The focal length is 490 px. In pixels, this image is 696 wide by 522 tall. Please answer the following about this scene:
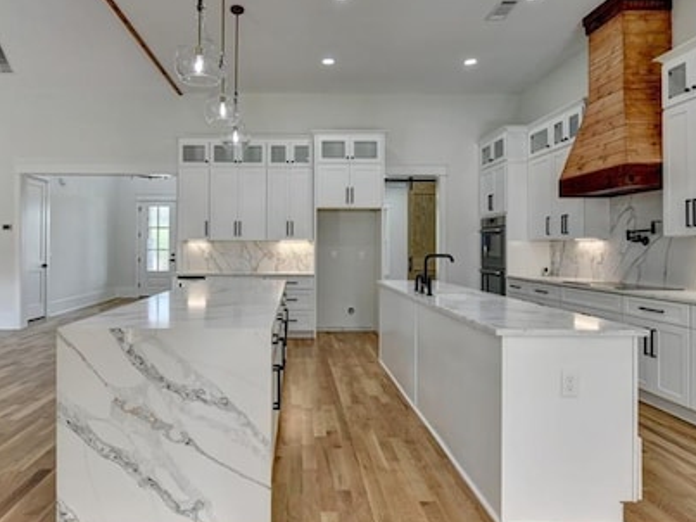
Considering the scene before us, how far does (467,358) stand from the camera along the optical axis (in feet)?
8.90

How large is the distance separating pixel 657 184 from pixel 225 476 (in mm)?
4188

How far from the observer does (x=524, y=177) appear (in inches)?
255

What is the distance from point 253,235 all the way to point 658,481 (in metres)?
5.07

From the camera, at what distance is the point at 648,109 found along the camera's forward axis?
14.9 ft

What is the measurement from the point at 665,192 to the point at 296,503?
12.7 feet

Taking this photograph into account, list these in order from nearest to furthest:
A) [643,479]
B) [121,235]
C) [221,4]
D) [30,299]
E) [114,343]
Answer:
1. [114,343]
2. [643,479]
3. [221,4]
4. [30,299]
5. [121,235]

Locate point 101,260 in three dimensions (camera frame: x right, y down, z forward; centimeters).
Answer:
(-531, -2, 990)

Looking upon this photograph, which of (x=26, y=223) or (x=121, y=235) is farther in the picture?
(x=121, y=235)

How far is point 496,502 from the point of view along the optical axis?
2.33 metres

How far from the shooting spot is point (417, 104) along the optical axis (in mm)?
7331

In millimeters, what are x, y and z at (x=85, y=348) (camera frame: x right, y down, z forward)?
(-1130, 374, 1984)

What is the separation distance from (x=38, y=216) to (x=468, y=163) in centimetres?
692

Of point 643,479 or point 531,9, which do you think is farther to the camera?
point 531,9

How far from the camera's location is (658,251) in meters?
4.88

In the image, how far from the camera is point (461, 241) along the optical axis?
295 inches

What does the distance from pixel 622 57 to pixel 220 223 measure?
4811 mm

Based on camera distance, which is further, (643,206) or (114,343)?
(643,206)

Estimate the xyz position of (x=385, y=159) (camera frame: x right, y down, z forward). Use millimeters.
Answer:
(513, -1483, 7232)

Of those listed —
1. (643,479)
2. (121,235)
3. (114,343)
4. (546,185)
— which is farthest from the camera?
(121,235)

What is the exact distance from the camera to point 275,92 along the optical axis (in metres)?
6.95

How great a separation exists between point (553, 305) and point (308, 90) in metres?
4.23

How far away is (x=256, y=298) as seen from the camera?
326 cm
